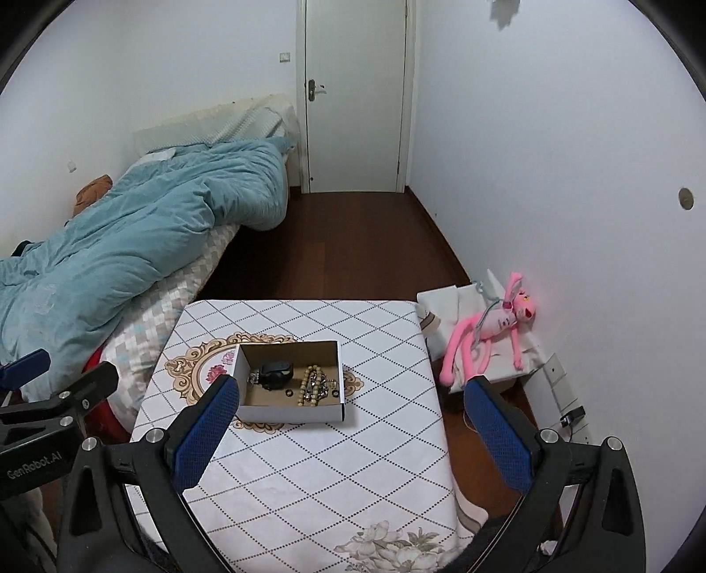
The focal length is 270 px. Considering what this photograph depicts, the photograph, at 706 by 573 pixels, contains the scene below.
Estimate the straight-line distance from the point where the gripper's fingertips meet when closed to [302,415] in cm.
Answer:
30.9

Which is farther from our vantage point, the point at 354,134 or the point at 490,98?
the point at 354,134

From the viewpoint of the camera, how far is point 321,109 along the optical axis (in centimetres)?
181.4

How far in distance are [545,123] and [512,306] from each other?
0.637m

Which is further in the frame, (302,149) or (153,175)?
(302,149)

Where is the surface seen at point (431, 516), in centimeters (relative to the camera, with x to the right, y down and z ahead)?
(12.0, 32.1, 29.5)

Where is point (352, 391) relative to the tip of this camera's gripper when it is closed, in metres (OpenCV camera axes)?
(0.002, 0.127, 0.336)

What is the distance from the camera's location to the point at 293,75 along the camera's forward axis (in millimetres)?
1576

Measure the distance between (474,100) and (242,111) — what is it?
1.705 meters

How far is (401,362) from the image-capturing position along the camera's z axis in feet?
1.680

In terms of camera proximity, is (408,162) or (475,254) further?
(408,162)

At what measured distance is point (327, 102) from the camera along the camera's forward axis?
177.2 cm

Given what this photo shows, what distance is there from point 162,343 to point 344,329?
1.460 ft

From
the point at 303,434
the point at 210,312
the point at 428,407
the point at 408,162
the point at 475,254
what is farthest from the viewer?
the point at 408,162

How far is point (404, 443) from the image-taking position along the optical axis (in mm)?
391

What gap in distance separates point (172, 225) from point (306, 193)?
189.4cm

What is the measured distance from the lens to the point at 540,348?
2.441ft

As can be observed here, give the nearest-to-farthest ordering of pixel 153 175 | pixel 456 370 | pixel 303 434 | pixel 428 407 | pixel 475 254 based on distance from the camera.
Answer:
pixel 303 434
pixel 428 407
pixel 456 370
pixel 475 254
pixel 153 175

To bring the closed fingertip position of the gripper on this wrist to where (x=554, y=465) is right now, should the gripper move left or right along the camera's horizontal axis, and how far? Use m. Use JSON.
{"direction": "right", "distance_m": 0.057}

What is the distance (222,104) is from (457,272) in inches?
87.40

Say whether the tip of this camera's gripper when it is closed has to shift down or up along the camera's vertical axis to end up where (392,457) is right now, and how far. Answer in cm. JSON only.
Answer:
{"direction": "down", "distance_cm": 21.2}

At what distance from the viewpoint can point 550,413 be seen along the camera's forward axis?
0.655 metres

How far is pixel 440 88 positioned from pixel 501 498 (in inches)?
81.73

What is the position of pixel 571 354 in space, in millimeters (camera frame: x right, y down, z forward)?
(644, 159, 590)

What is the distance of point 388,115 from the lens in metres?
1.863

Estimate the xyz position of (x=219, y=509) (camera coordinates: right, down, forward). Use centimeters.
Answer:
(-20.3, 32.2, 28.8)

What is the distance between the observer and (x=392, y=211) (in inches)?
81.79
